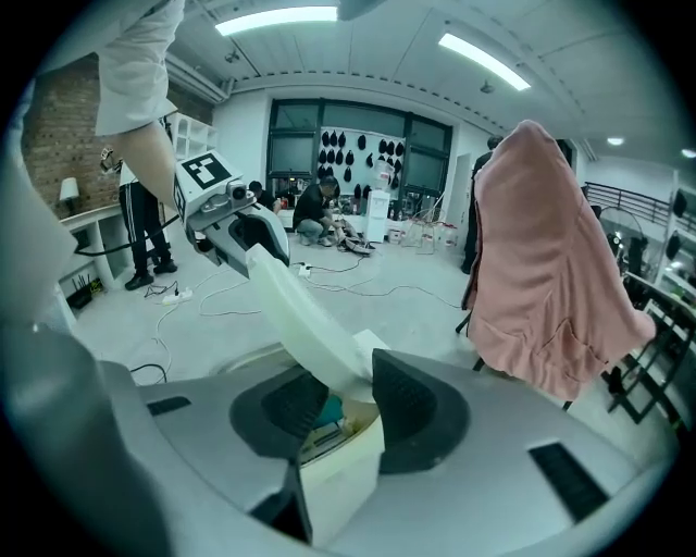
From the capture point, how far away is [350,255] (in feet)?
6.837

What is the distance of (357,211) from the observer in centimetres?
323.2

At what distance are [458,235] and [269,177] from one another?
3.816 meters

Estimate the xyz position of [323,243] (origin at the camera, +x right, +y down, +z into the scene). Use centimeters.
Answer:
(-38.9, -37.5, 233.6)

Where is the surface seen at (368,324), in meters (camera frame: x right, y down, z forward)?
(0.105, 0.330, 0.940)

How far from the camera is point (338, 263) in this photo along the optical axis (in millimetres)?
1767

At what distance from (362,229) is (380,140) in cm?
181.0

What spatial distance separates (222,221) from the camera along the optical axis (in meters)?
0.178

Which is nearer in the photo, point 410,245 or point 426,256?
point 426,256

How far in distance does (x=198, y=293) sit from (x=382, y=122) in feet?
12.765

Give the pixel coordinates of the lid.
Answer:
(293, 305)

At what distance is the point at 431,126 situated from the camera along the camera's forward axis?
258.4cm

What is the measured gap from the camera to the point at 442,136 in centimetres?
266.4

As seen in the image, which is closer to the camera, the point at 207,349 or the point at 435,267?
the point at 207,349

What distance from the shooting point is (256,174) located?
246.0cm

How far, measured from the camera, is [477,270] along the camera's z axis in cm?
57.1

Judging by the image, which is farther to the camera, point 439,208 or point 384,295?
point 439,208

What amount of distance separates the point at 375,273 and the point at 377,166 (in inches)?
75.75
